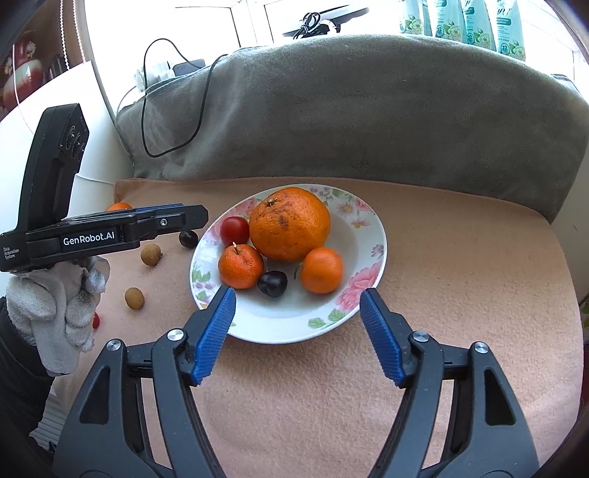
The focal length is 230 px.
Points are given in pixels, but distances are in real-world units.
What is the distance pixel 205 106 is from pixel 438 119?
0.941ft

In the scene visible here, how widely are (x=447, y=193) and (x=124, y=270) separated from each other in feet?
1.470

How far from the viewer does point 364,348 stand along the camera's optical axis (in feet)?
0.474

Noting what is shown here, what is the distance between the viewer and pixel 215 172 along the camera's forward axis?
1.062 ft

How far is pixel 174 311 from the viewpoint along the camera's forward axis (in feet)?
0.651

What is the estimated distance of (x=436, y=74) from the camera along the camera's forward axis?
0.141 m

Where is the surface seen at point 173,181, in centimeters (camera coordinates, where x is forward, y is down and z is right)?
(39.6, -10.1, -24.3)

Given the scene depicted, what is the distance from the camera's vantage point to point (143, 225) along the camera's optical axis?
4.52 inches

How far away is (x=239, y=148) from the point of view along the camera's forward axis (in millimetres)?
273

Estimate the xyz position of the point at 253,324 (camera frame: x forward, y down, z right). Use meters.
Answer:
(0.155, 0.068, -0.031)

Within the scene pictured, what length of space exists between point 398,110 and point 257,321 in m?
0.231

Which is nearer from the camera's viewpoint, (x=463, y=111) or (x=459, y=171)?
(x=463, y=111)

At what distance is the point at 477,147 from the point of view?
171 mm

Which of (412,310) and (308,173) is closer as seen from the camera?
(412,310)

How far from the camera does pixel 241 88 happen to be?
218mm

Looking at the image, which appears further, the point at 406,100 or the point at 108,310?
the point at 108,310

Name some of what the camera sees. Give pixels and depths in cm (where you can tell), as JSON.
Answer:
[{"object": "stemless mandarin", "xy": [321, 270], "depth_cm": 16.3}, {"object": "dark cherry", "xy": [272, 283], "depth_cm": 18.1}, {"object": "floral plate", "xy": [368, 253], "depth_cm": 17.9}, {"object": "stem stub", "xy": [235, 247], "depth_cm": 18.9}, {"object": "small red fruit", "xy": [96, 320]}]

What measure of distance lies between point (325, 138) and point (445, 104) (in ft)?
0.459
